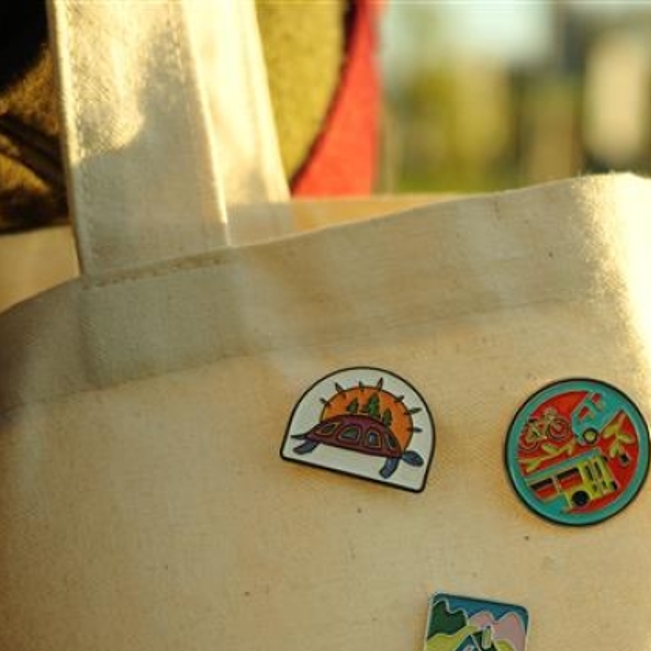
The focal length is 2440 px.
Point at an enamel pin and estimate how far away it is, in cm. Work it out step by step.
Position in the image: (364, 428)
Edges: (291, 414), (434, 443)
Size in pixels = sqrt((434 - 291)**2 + (443 - 414)**2) = 146 px
True size ~ 3.1 cm
Distance from the camera = focal length * true size / size in pixels = 2440 * 3.1 / 146 = 51.8 cm
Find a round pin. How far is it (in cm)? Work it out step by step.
Position in the image: (578, 451)
Edges: (544, 518), (612, 386)
Size in pixels = sqrt((612 - 544)**2 + (518 - 386)**2) = 148 px
True size ~ 3.1 cm
Distance from the camera = focal length * true size / size in pixels = 2440 * 3.1 / 148 = 51.1 cm
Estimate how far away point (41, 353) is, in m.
0.514
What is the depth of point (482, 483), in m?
0.516
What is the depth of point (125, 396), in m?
0.511
